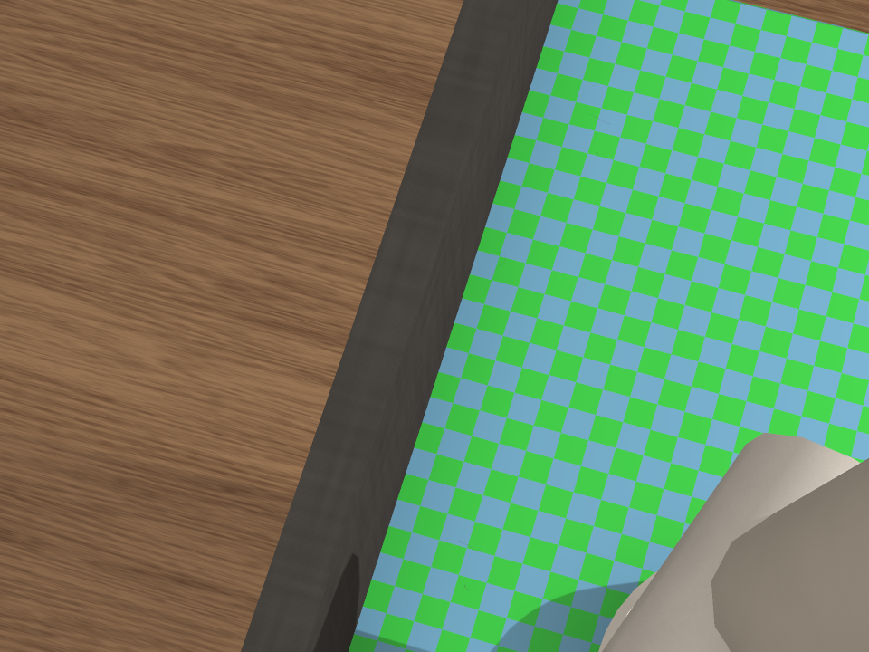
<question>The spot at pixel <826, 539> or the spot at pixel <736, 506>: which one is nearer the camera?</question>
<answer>Of the spot at pixel <826, 539> and the spot at pixel <736, 506>, the camera is closer to the spot at pixel <826, 539>.</answer>
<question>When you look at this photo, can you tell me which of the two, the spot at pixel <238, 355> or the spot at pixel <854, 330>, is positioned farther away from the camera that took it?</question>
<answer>Seen from the camera, of the spot at pixel <238, 355> and the spot at pixel <854, 330> the further one is the spot at pixel <238, 355>.</answer>
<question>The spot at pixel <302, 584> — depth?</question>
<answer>The spot at pixel <302, 584> sits 667 millimeters from the camera.</answer>
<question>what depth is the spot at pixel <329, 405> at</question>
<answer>The z-distance from the camera to the spot at pixel <329, 405> is 691 millimeters.</answer>
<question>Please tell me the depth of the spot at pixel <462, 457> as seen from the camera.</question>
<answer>The spot at pixel <462, 457> has a depth from the camera of 789 millimeters.</answer>
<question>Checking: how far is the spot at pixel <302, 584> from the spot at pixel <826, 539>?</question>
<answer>The distance of the spot at pixel <302, 584> from the spot at pixel <826, 539> is about 216 millimeters.</answer>
